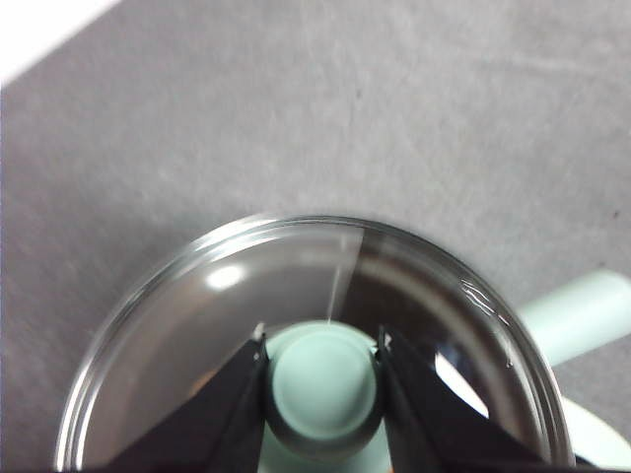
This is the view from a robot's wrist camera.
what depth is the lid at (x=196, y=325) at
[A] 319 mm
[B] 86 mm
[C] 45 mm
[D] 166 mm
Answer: D
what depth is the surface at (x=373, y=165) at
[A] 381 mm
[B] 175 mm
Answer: A
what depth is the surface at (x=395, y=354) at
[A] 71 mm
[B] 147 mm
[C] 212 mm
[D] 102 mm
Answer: D
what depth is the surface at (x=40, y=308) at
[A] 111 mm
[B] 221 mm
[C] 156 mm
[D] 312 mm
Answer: D
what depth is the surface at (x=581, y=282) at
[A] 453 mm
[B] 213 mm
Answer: B
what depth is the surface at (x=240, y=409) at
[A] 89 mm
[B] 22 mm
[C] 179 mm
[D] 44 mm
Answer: A
